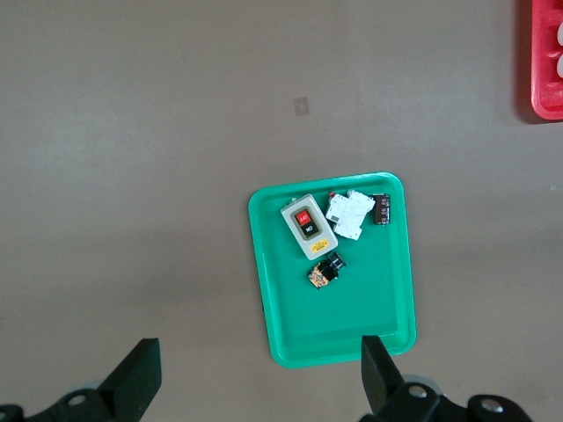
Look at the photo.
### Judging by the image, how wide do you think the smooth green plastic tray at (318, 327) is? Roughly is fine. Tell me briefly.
Around 0.26 m across.

